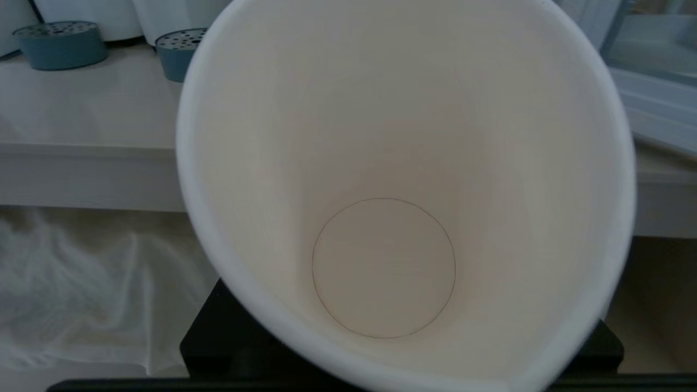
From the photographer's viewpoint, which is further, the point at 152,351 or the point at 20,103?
the point at 152,351

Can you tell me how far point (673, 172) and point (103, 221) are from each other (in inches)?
35.25

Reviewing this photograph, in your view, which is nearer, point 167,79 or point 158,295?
point 167,79

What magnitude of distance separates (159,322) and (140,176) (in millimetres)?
407

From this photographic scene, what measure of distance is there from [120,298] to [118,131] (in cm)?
43.4

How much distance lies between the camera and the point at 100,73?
56.8 cm

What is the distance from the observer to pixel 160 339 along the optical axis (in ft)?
2.290

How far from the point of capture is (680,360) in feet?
2.293

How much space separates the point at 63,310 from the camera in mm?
761

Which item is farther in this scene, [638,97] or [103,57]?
[103,57]

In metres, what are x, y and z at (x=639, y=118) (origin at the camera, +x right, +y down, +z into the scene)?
(0.309, -0.082, 0.378)

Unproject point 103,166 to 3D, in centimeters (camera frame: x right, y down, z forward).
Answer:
(-28.9, -3.3, 41.4)

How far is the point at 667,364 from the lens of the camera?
0.704 metres

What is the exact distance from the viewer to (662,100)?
0.366 meters

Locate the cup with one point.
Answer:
(403, 196)

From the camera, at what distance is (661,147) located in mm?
384

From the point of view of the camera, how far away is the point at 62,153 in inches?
15.85

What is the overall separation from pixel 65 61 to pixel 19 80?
6.8cm
